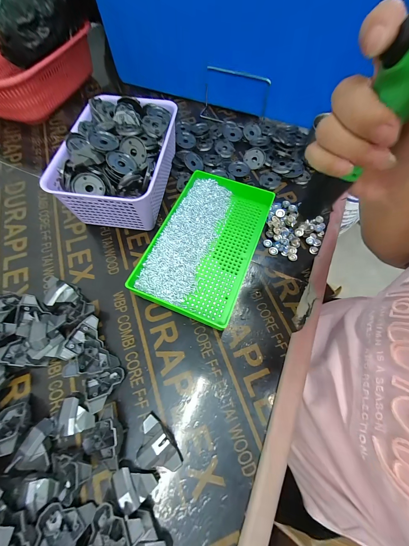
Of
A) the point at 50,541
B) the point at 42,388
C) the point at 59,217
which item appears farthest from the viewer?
the point at 59,217

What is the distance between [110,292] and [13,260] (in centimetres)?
17.1

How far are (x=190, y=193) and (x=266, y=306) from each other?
0.226 meters

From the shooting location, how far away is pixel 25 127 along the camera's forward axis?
1.582 feet

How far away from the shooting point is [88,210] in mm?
325

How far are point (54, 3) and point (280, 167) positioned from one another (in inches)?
22.62

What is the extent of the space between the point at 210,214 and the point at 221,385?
0.839ft

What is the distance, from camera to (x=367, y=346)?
0.784ft

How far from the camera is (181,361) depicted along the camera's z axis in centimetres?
28.0

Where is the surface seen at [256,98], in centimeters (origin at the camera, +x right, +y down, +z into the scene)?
(12.8, -43.0, 51.4)

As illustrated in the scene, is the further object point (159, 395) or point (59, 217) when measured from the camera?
point (59, 217)

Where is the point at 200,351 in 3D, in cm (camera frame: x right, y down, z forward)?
(-0.5, 10.7, 28.6)

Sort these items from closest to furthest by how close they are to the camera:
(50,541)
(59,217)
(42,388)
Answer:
(50,541) < (42,388) < (59,217)

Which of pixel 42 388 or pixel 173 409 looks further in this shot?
pixel 42 388

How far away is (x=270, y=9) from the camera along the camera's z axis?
334mm

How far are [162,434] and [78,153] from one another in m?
0.386

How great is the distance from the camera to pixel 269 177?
41.1 cm

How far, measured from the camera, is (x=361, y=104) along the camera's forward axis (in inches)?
5.23

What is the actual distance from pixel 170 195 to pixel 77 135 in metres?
0.167

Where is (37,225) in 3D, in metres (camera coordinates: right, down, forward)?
(-0.296, -0.084, 0.370)

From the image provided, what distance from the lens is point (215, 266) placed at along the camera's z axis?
325mm

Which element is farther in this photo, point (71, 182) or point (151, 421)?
point (71, 182)

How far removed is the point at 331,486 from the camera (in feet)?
0.866
